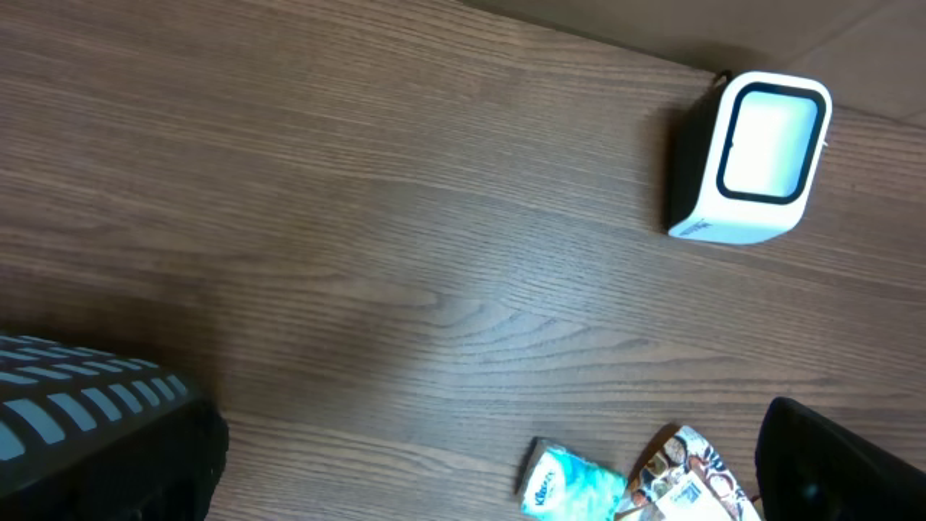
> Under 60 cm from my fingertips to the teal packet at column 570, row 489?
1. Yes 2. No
1. Yes
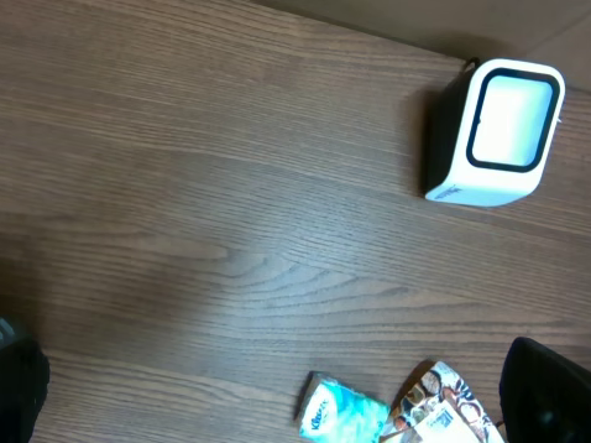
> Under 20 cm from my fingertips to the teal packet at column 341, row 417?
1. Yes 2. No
2. No
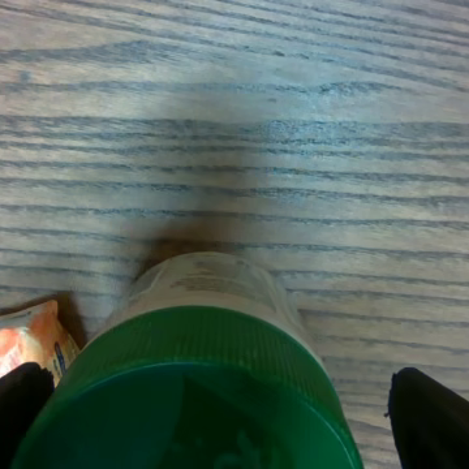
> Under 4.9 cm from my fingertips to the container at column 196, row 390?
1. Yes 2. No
1. Yes
